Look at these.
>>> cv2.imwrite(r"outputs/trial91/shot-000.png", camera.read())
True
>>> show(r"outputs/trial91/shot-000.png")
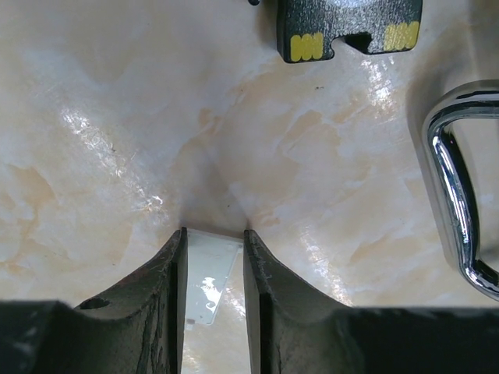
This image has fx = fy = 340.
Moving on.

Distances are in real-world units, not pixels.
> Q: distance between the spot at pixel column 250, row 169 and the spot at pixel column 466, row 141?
8.1 centimeters
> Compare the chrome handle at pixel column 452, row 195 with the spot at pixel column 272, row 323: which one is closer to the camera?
The spot at pixel column 272, row 323
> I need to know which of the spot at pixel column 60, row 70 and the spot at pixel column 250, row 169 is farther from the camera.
The spot at pixel column 250, row 169
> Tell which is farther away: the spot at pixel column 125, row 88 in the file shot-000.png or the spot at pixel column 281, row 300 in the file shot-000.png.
The spot at pixel column 125, row 88 in the file shot-000.png
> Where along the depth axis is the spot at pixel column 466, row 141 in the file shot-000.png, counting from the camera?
13.0 centimeters
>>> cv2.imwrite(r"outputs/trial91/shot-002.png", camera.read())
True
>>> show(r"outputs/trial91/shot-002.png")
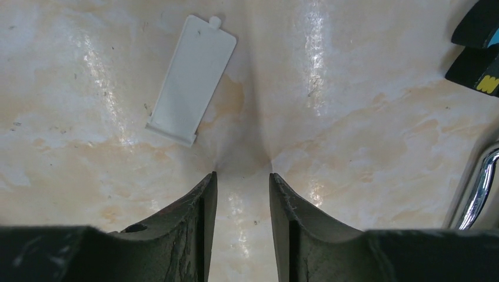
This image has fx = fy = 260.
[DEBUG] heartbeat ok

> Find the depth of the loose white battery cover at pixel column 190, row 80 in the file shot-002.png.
12.4 centimeters
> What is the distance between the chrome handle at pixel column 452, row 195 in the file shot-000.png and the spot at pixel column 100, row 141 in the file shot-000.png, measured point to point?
13.5 centimeters
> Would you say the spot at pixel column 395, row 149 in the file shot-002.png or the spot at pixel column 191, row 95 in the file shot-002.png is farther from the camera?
The spot at pixel column 395, row 149 in the file shot-002.png
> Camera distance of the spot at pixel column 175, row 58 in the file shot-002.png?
11.9 centimeters
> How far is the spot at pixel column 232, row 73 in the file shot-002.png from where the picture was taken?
12.4 centimeters
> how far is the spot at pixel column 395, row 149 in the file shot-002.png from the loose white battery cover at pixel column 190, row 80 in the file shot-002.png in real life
12.3 centimeters
